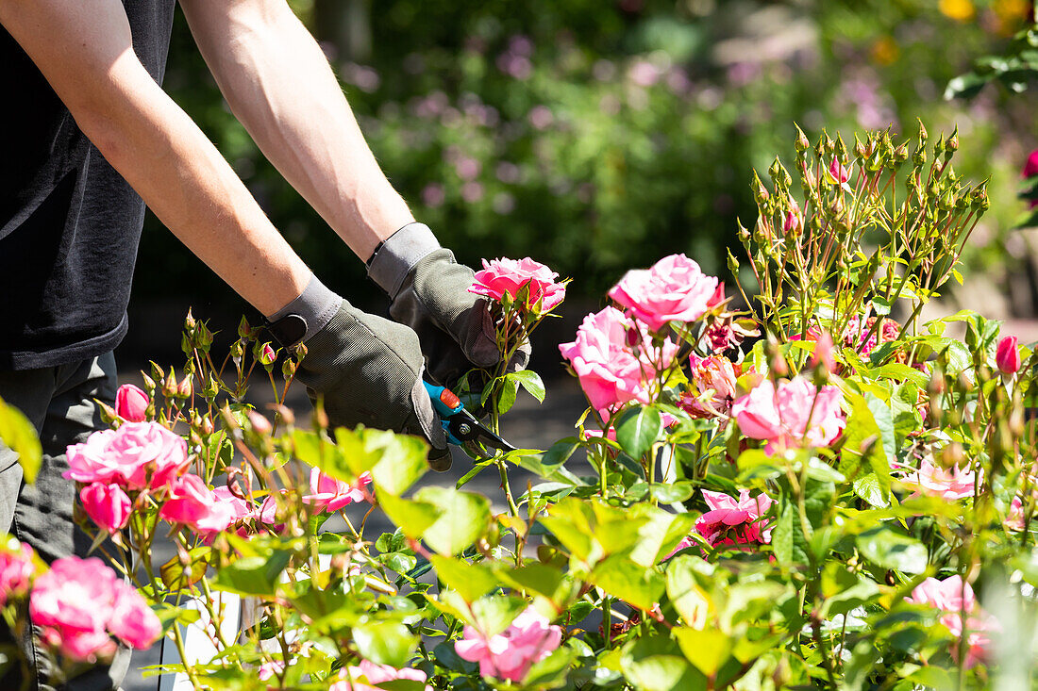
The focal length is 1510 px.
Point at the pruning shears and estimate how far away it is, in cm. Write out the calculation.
Pixel: (462, 420)
Opposite edges: (423, 383), (512, 451)
Size in the image = √((512 - 423)² + (451 - 383)²) = 112 px
Physical size ≈ 9.3 cm
Distance from the camera = focal length × physical size / size in the image = 1510 × 9.3 / 112 = 125.4 cm
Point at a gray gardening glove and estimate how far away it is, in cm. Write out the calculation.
Pixel: (361, 367)
Opposite edges: (292, 302), (448, 452)
Size in the image = √((448 - 292)² + (452 - 302)²) = 216 px
Physical size ≈ 17.9 cm
Distance from the camera = focal length × physical size / size in the image = 1510 × 17.9 / 216 = 125.1 cm
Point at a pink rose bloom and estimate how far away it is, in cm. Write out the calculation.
Pixel: (128, 456)
Opposite edges: (69, 461), (186, 452)
Size in the image = √((186 - 69)² + (461 - 452)²) = 117 px
Physical size ≈ 7.1 cm
Distance from the camera = focal length × physical size / size in the image = 1510 × 7.1 / 117 = 91.6 cm
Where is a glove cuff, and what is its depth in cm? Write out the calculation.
Pixel: (304, 315)
Opposite edges: (274, 337), (333, 291)
Size in the image = √((333 - 274)² + (337 - 291)²) = 75 px
Physical size ≈ 6.2 cm
Distance from the camera = focal length × physical size / size in the image = 1510 × 6.2 / 75 = 124.8 cm
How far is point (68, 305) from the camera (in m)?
1.378
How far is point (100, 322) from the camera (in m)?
1.423
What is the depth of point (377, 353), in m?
1.248
